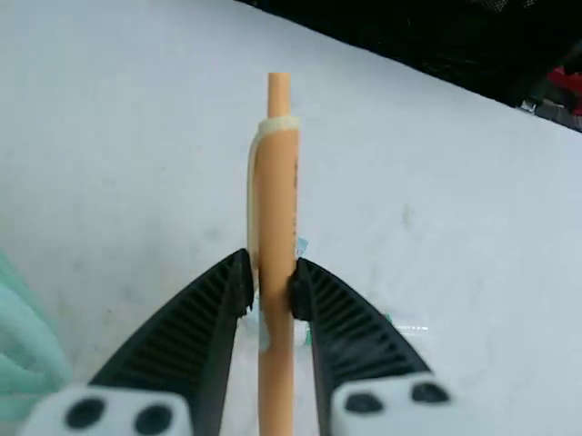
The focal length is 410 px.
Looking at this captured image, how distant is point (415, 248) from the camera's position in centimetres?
30.8

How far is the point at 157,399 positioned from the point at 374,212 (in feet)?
0.876

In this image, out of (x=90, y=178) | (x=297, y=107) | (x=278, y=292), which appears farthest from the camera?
(x=297, y=107)

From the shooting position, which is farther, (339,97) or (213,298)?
(339,97)

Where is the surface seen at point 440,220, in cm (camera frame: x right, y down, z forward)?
(11.3, 0.2, 33.0)

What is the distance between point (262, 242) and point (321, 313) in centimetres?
2.8

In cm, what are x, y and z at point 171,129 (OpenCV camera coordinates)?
(-11.0, -7.6, 34.9)

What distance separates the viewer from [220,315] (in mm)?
106

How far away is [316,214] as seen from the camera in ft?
1.035

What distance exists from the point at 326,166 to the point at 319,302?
0.816ft

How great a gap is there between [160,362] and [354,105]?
363 millimetres

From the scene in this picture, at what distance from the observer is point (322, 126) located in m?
0.382

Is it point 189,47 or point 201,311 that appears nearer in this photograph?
point 201,311

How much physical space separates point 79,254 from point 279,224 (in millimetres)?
202

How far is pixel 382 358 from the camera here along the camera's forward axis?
89 millimetres

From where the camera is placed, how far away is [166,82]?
38.7cm

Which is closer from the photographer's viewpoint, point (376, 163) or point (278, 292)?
point (278, 292)

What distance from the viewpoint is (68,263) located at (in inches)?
10.25

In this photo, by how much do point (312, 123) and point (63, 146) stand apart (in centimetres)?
20.9

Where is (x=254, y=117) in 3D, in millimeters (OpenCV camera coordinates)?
(-42, -92, 375)

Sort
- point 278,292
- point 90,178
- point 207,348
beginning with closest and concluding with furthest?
point 207,348 < point 278,292 < point 90,178

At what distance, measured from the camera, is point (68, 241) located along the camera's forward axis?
27.0 cm

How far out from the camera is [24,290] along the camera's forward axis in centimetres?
24.6
